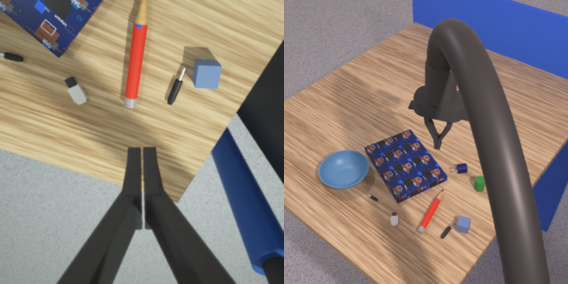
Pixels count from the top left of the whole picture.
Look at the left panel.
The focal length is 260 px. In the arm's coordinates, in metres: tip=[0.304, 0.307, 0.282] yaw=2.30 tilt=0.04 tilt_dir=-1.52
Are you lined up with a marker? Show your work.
Marker: pixel (136, 56)
Going straight down, the gripper lands at: (146, 48)
Gap right in the picture ≈ -0.012 m
Gap up in the picture ≈ -0.006 m
Picture right, in the arm's axes = (cos(yaw), sin(yaw)) = (cos(2.30), sin(2.30)) = (-0.666, 0.746)
Picture up, in the arm's axes = (-sin(yaw), cos(yaw)) = (-0.746, -0.666)
Move = gap right × picture right + gap up × picture up = -0.012 × (-0.666, 0.746) + (-0.006) × (-0.746, -0.666) = (0.012, -0.005) m
New position = tip + move = (0.304, 0.307) + (0.012, -0.005) = (0.316, 0.302) m
Distance to move = √(0.012² + (-0.005)²) = 0.013 m
Lined up (within 0.02 m)? 0.013 < 0.02, so yes
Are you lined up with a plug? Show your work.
Plug: pixel (176, 88)
Going straight down, the gripper lands at: (146, 48)
Gap right in the picture ≈ 0.039 m
Gap up in the picture ≈ -0.050 m
Picture right, in the arm's axes = (cos(yaw), sin(yaw)) = (cos(2.30), sin(2.30)) = (-0.666, 0.746)
Picture up, in the arm's axes = (-sin(yaw), cos(yaw)) = (-0.746, -0.666)
Move = gap right × picture right + gap up × picture up = 0.039 × (-0.666, 0.746) + (-0.050) × (-0.746, -0.666) = (0.011, 0.062) m
New position = tip + move = (0.304, 0.307) + (0.011, 0.062) = (0.315, 0.369) m
Distance to move = √(0.011² + 0.062²) = 0.063 m
Lined up (within 0.02 m)? 0.063 ≥ 0.02, so no
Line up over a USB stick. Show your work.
USB stick: pixel (76, 91)
Going straight down, the gripper lands at: (146, 48)
Gap right in the picture ≈ -0.095 m
Gap up in the picture ≈ -0.052 m
Picture right, in the arm's axes = (cos(yaw), sin(yaw)) = (cos(2.30), sin(2.30)) = (-0.666, 0.746)
Picture up, in the arm's axes = (-sin(yaw), cos(yaw)) = (-0.746, -0.666)
Move = gap right × picture right + gap up × picture up = -0.095 × (-0.666, 0.746) + (-0.052) × (-0.746, -0.666) = (0.102, -0.036) m
New position = tip + move = (0.304, 0.307) + (0.102, -0.036) = (0.406, 0.271) m
Distance to move = √(0.102² + (-0.036)²) = 0.108 m
Lined up to begin with (within 0.02 m)? 0.108 ≥ 0.02, so no
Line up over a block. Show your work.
Block: pixel (206, 73)
Going straight down, the gripper lands at: (146, 48)
Gap right in the picture ≈ 0.072 m
Gap up in the picture ≈ -0.026 m
Picture right, in the arm's axes = (cos(yaw), sin(yaw)) = (cos(2.30), sin(2.30)) = (-0.666, 0.746)
Picture up, in the arm's axes = (-sin(yaw), cos(yaw)) = (-0.746, -0.666)
Move = gap right × picture right + gap up × picture up = 0.072 × (-0.666, 0.746) + (-0.026) × (-0.746, -0.666) = (-0.029, 0.071) m
New position = tip + move = (0.304, 0.307) + (-0.029, 0.071) = (0.275, 0.378) m
Distance to move = √((-0.029)² + 0.071²) = 0.077 m
Lined up to begin with (within 0.02 m)? 0.077 ≥ 0.02, so no
